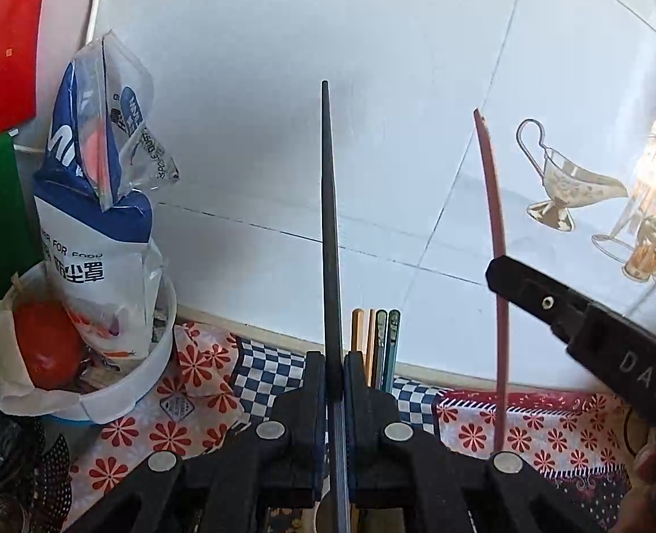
* **depth reading for the spot at x=153, y=323:** 0.280 metres.
* **the spot at x=468, y=482 distance from lens:** 0.061 metres.
* **lens-to-spot at x=579, y=300 distance:** 0.100 metres.
* **Euclidean distance the spot at x=255, y=386 to the spot at x=118, y=455:** 0.170 metres.
